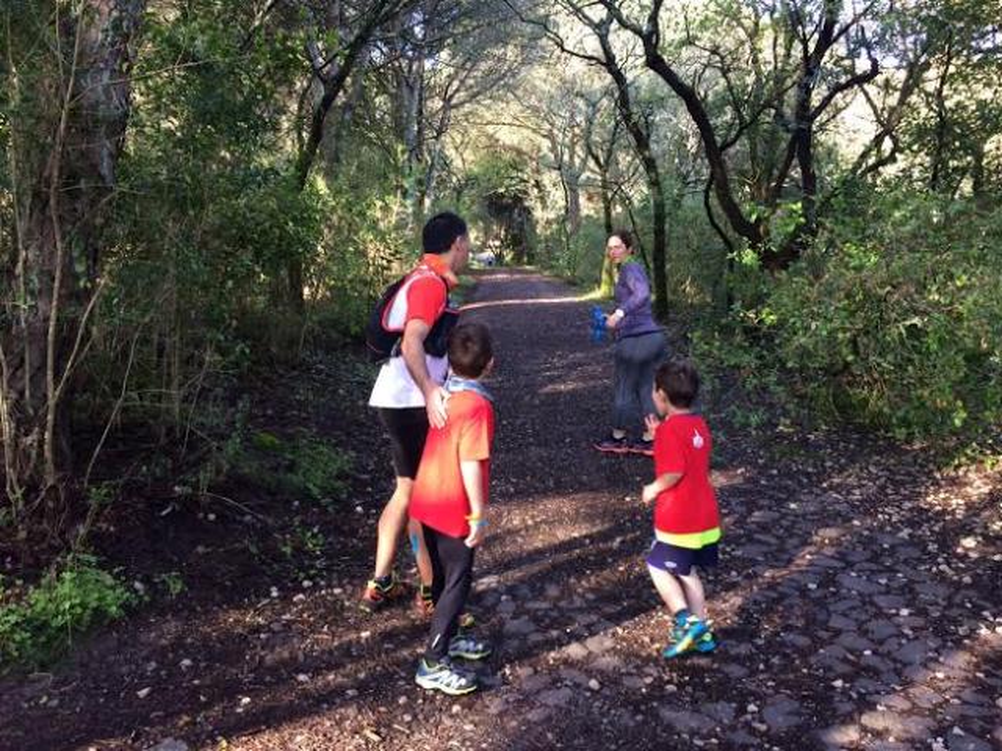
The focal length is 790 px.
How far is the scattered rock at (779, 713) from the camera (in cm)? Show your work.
Edges: (762, 714), (800, 714)
Actual span ≈ 16.7 cm
Span in pixels = 800 − 762 = 38 px
Depth = focal length × actual span ÷ span in pixels = 790 × 16.7 ÷ 38 = 347.2 cm
